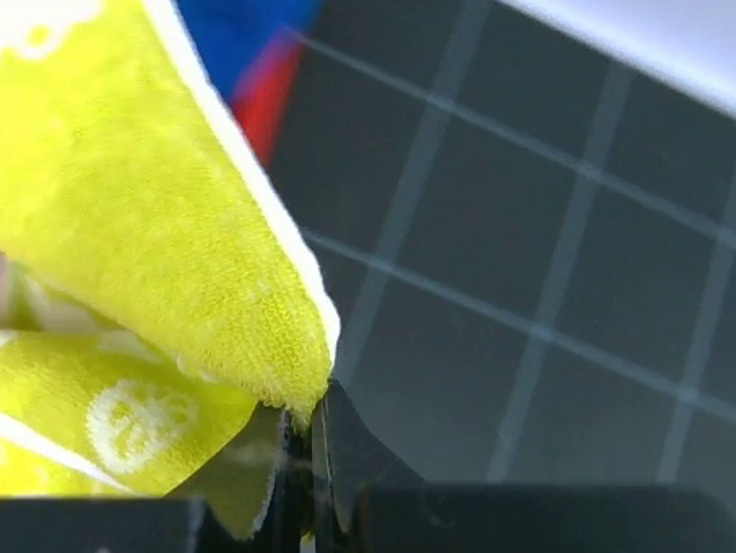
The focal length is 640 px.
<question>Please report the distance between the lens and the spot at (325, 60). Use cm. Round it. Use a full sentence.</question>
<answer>Seen from the camera, the spot at (325, 60) lies at a depth of 38 centimeters.</answer>
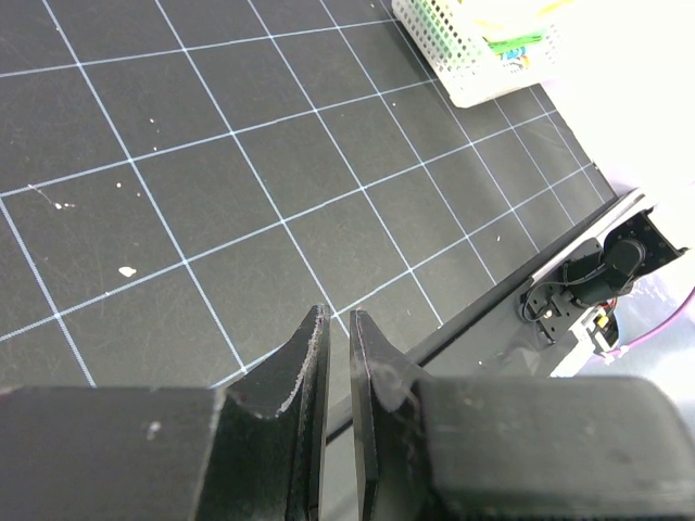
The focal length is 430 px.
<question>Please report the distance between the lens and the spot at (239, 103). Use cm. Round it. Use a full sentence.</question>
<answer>Seen from the camera, the spot at (239, 103) lies at a depth of 46 centimeters.</answer>
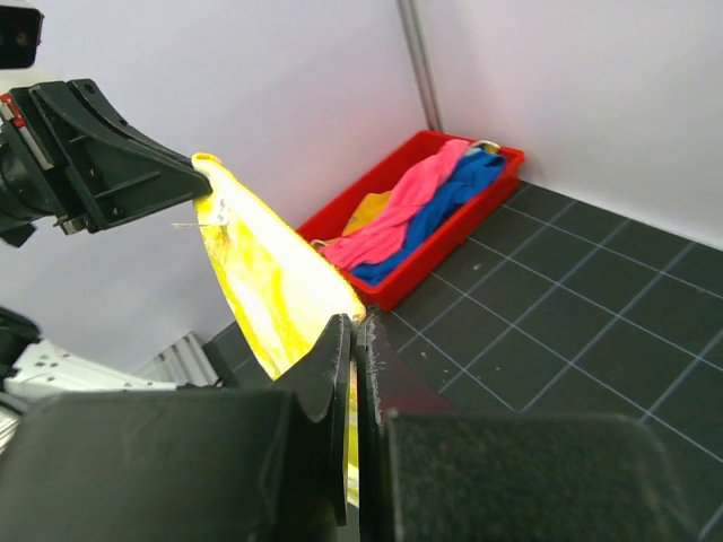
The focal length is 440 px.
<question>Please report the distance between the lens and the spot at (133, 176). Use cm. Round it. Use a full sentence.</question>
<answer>Seen from the camera, the spot at (133, 176) lies at a depth of 30 centimeters.</answer>
